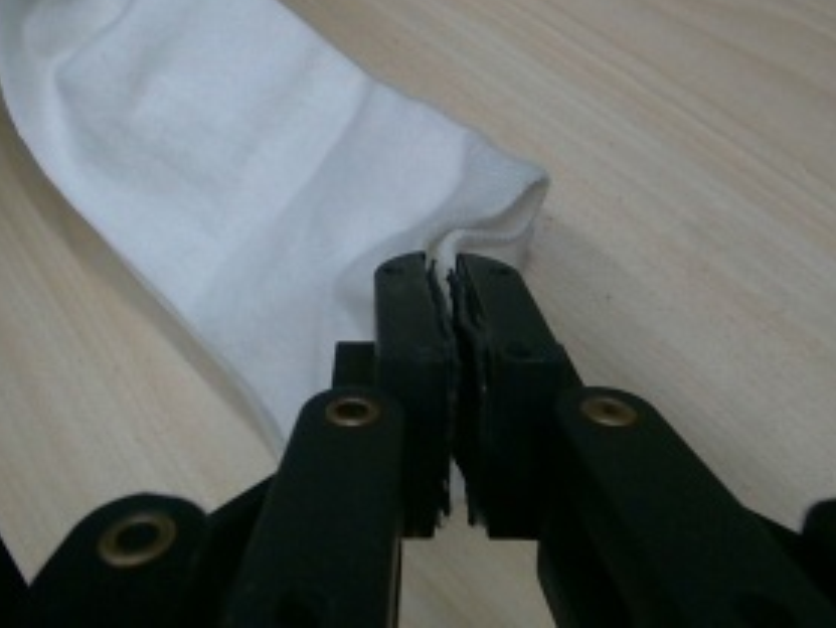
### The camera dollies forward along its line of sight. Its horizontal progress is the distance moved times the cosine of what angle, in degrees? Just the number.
71

